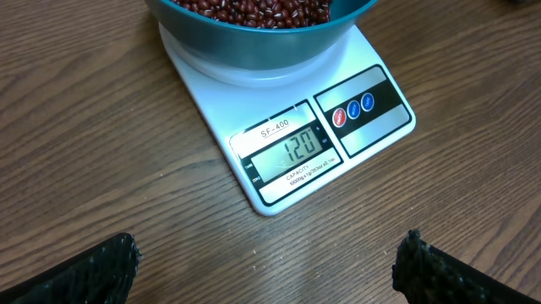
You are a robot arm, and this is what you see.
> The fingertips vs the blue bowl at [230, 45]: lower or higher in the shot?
Lower
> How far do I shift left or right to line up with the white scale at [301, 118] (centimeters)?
Right by 2.3 centimeters
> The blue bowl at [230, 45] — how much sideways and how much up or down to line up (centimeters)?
Left by 2.1 centimeters; up by 6.0 centimeters
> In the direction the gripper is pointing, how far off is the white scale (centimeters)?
12.6 centimeters
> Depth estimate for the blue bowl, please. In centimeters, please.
14.2 centimeters
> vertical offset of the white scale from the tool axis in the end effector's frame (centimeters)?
Up by 0.4 centimeters
